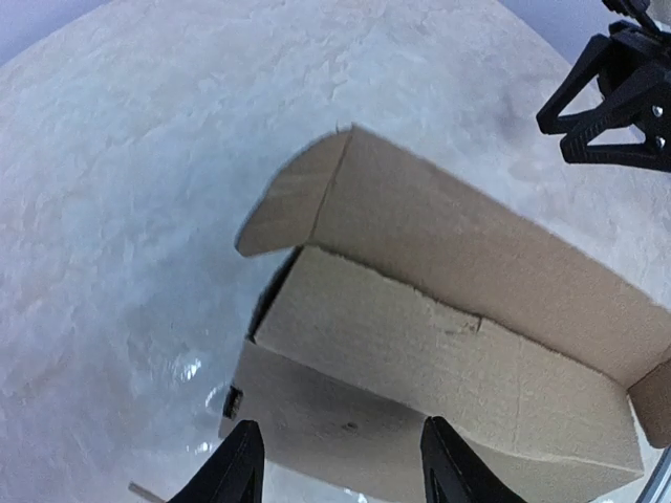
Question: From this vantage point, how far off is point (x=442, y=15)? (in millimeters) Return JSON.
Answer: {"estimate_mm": 339}

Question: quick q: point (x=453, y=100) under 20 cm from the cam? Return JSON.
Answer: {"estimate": false}

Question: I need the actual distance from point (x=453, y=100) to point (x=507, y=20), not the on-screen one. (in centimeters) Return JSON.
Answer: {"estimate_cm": 20.9}

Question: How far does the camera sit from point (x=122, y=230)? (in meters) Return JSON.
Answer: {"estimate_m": 0.209}

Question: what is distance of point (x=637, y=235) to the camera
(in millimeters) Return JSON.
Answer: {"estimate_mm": 281}

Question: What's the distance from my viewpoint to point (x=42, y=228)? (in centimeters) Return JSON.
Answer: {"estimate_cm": 19.9}

